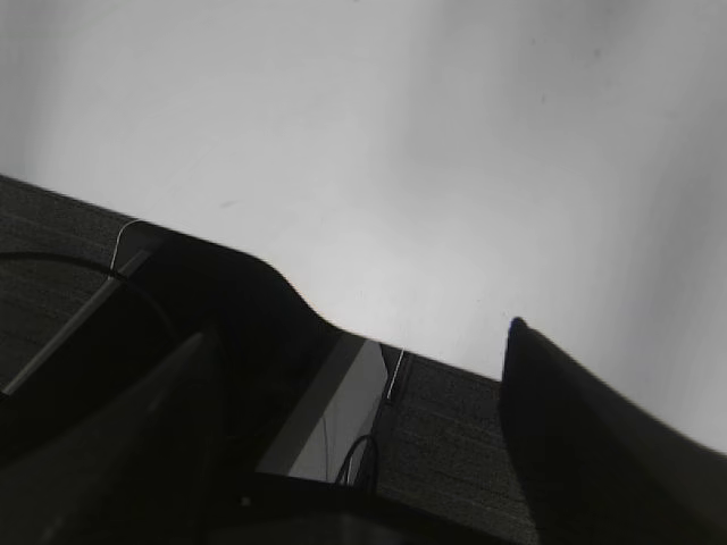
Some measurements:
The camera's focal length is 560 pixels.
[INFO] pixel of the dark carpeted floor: [454, 454]
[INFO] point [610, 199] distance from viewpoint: 277 millimetres
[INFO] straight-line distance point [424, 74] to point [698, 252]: 160 millimetres
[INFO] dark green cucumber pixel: not in view
